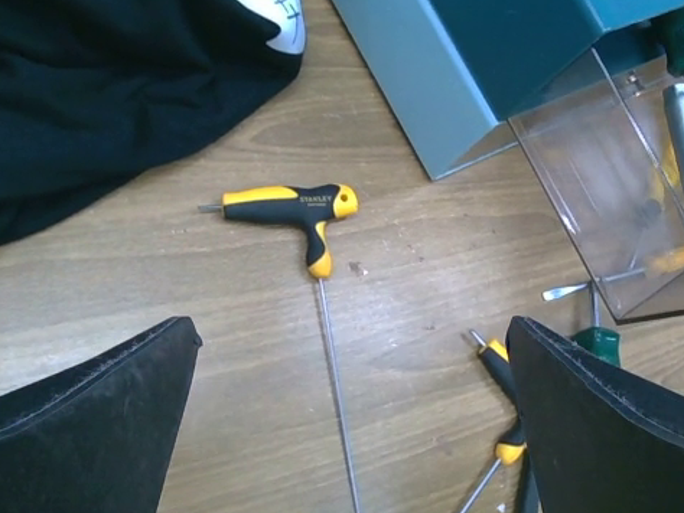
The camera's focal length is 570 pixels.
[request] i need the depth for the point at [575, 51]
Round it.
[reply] Around 24 centimeters.
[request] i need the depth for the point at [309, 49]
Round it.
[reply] Around 37 centimeters.
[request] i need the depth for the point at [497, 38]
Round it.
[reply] Around 27 centimeters.
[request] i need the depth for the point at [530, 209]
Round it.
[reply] Around 39 centimeters.
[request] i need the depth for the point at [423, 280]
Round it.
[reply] Around 35 centimeters.
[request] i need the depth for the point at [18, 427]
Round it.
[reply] Around 8 centimeters.
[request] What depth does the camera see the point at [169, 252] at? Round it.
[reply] About 31 centimeters.
